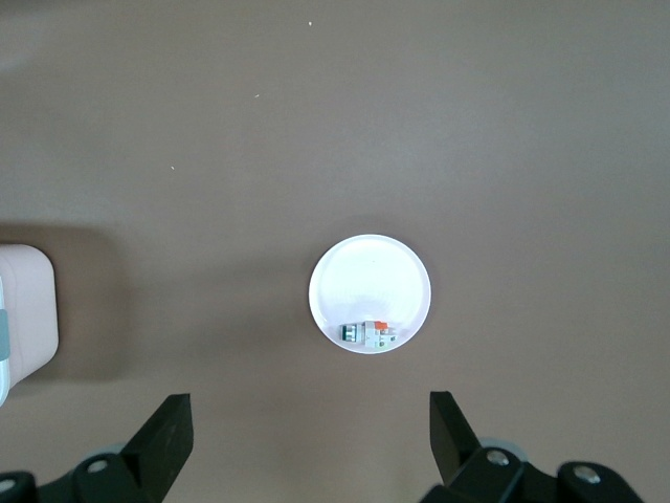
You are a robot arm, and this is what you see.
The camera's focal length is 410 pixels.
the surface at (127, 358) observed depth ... 655 mm
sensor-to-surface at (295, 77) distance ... 597 mm
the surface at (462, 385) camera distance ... 647 mm
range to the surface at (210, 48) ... 595 mm
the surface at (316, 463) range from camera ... 669 mm
